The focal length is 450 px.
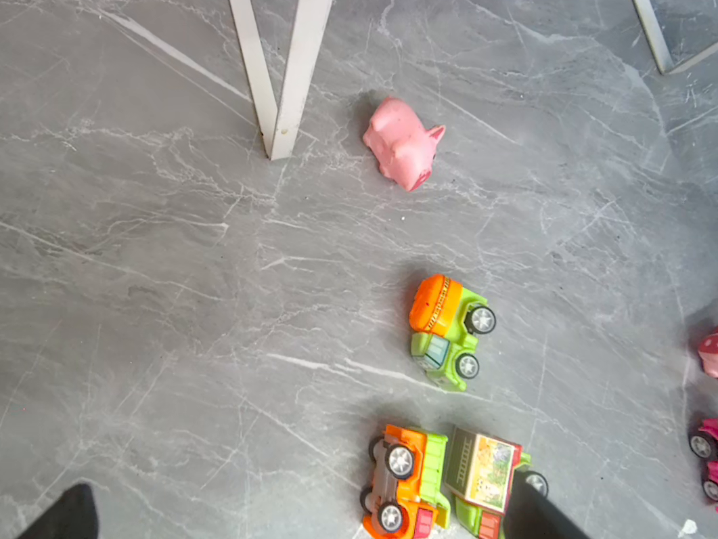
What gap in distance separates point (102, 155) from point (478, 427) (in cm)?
24.0

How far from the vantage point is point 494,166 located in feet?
0.942

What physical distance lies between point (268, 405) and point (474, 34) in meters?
0.248

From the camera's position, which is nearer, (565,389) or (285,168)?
(285,168)

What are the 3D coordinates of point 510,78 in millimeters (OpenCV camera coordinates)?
(95, -116, 302)

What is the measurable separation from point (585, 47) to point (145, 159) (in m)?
0.294

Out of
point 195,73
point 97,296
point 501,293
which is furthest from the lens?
point 501,293

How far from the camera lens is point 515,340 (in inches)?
10.71

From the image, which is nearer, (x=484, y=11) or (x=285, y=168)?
(x=285, y=168)

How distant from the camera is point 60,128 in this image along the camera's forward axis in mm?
215

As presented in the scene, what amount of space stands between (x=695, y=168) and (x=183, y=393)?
1.153 feet

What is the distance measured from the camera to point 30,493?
0.189 m

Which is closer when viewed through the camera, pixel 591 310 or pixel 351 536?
pixel 351 536

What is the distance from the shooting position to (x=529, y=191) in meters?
0.291

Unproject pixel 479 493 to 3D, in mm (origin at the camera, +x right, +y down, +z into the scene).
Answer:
(54, 96, 223)

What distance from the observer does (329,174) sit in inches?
10.02

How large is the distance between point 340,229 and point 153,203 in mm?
100

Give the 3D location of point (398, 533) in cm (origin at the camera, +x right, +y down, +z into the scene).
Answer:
(1.6, 10.9, 20.9)

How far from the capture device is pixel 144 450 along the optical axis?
0.206 m

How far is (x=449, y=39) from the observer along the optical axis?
0.293m

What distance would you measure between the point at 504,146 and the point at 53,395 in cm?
27.8

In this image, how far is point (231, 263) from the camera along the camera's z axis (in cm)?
23.1

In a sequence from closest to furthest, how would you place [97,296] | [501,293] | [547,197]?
1. [97,296]
2. [501,293]
3. [547,197]
